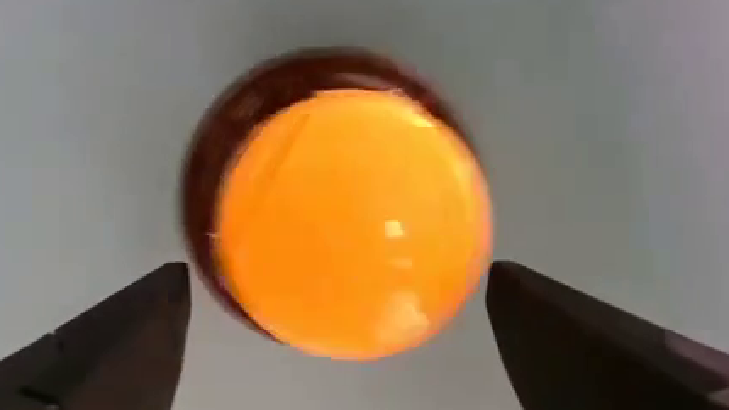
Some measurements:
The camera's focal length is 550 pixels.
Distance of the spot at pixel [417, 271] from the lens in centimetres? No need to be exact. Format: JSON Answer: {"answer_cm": 10}
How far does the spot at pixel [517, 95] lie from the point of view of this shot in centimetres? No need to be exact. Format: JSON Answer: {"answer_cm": 24}
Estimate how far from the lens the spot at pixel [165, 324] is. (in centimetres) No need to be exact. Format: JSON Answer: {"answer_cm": 9}
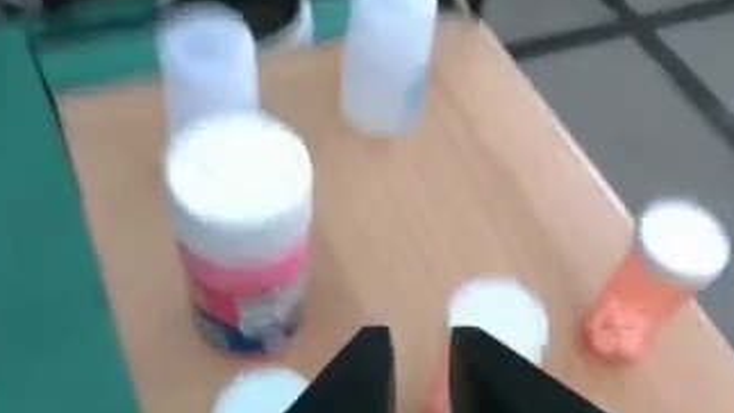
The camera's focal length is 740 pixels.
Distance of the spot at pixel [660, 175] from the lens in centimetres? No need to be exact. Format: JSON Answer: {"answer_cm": 166}
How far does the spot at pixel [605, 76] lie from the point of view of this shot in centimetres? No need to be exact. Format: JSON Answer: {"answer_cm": 186}
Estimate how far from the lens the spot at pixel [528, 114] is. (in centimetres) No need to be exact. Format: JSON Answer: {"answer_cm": 33}
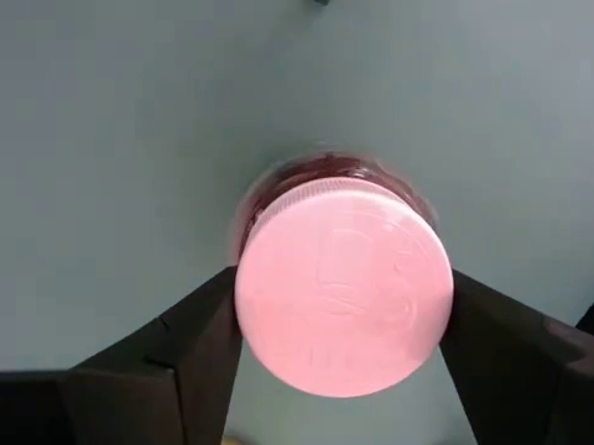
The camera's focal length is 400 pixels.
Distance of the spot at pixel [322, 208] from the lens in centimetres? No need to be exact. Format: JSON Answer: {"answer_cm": 8}
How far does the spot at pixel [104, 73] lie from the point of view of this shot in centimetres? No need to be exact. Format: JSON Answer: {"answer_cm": 19}
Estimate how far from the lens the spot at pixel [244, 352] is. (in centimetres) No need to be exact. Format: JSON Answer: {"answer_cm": 22}
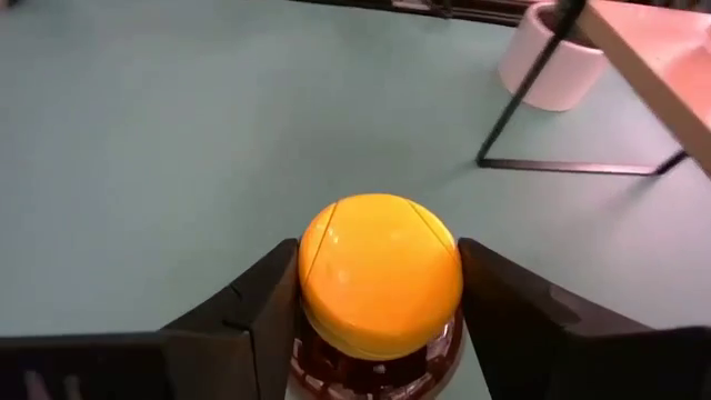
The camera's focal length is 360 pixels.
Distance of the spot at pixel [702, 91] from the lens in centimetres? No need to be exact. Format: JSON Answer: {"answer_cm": 16}
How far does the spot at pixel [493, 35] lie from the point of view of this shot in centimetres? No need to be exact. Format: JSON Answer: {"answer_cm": 47}
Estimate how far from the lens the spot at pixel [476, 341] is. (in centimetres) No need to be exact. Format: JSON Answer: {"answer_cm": 9}
